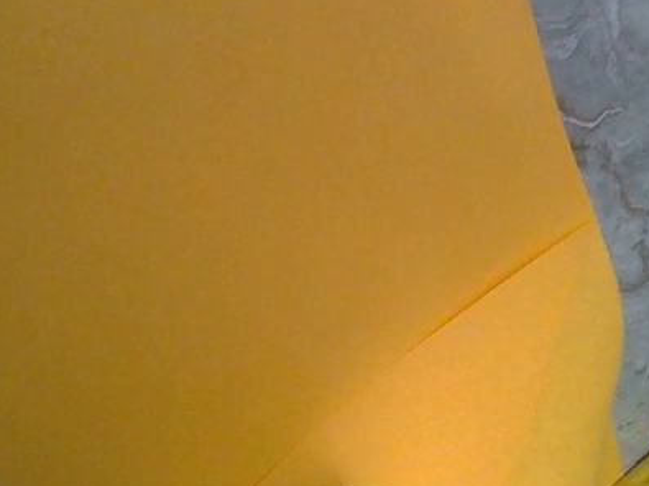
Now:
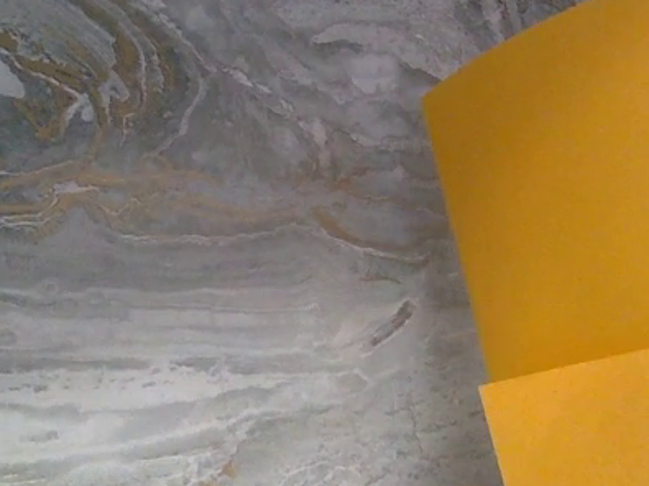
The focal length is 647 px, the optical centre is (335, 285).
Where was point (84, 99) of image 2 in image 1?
out of view
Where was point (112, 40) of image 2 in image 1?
out of view
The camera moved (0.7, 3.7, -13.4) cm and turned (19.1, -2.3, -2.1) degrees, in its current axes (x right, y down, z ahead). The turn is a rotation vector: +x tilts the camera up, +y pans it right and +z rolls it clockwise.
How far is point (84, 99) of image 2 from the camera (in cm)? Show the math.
In image 1: out of view, so can't triangulate
Estimated depth ≈ 17.7 cm
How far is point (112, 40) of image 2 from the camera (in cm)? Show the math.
In image 1: out of view, so can't triangulate
Estimated depth ≈ 18.4 cm
